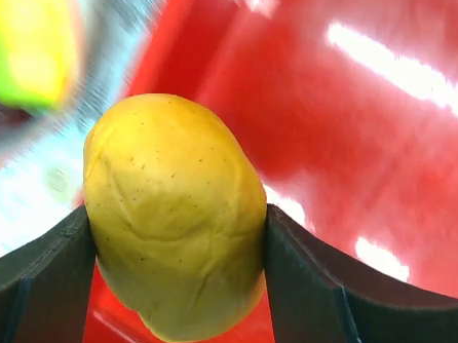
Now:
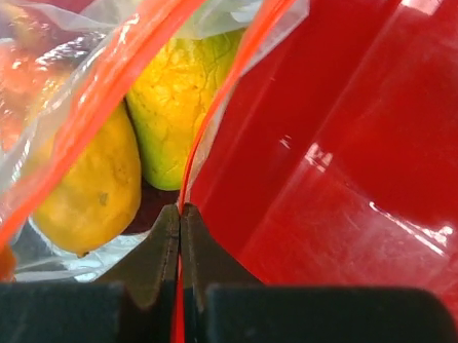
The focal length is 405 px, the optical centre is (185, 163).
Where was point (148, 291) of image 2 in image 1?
on the gripper
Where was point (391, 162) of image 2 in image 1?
[263, 102]
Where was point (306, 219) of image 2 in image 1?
hidden
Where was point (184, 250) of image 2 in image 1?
on the gripper
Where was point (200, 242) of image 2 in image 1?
on the gripper
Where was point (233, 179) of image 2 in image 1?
hidden
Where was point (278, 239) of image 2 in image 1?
hidden
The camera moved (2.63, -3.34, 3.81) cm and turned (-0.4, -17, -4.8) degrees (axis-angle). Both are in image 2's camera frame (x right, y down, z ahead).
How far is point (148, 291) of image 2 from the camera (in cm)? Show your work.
In image 1: it moves with the camera, so can't triangulate
Depth ≈ 7.4 cm
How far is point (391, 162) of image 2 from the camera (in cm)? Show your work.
In image 1: (263, 102)
Lens distortion: small
Without the rotation = (263, 102) rotated by (0.4, 17, 4.8) degrees = (405, 105)
Parallax in y = 105 - 162 = -57 px
Pixels from centre = 105 - 163 = -58 px
Depth = (focal length * move down - pixels from centre * move ahead) / parallax = (405 * (-3.34) - (-58) * 3.81) / (-57) = (-1352.7 - (-220.98)) / (-57) = -1131.72 / (-57) = 19.9 cm
